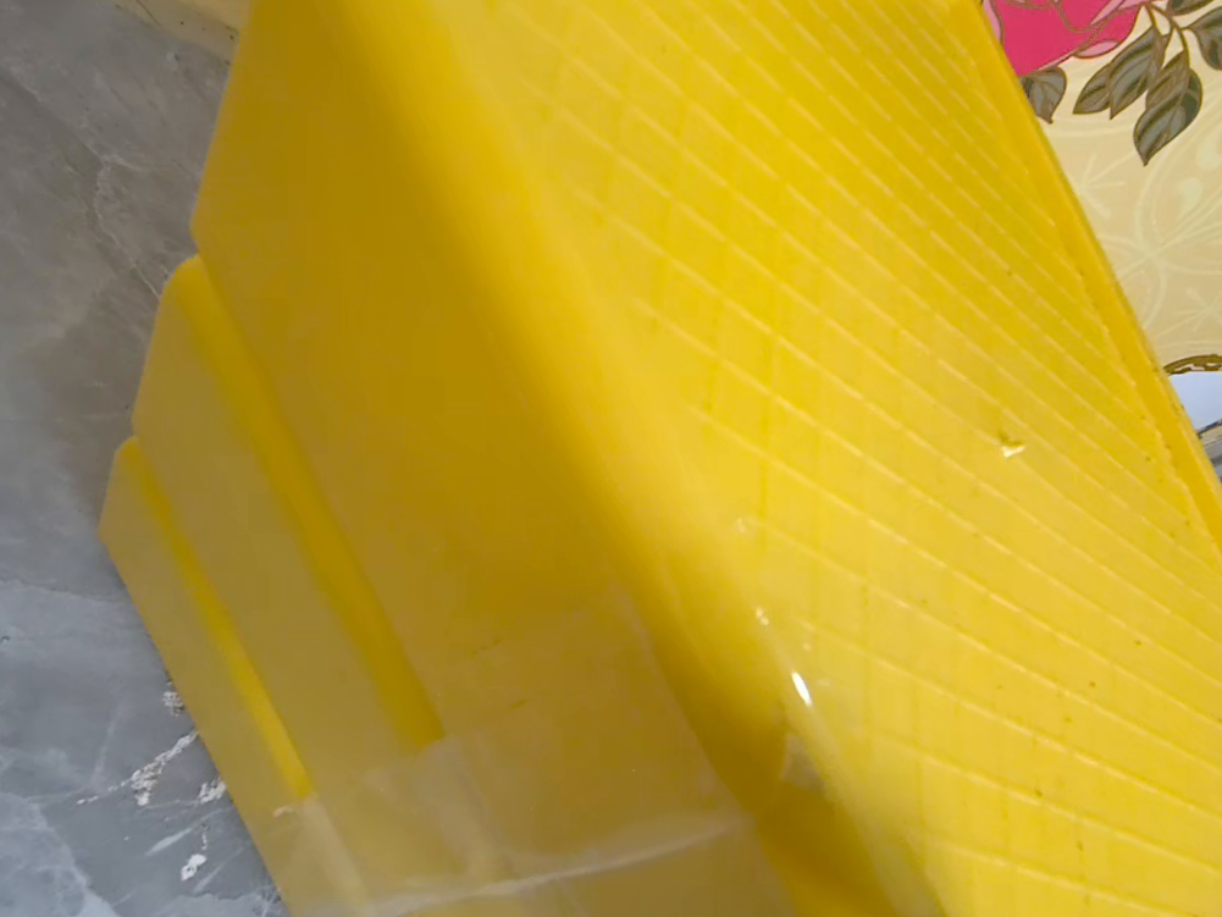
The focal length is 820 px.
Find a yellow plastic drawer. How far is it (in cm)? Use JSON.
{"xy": [668, 497], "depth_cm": 8.9}
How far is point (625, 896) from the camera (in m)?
0.114
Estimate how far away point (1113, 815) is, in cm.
13.6
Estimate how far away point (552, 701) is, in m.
0.109
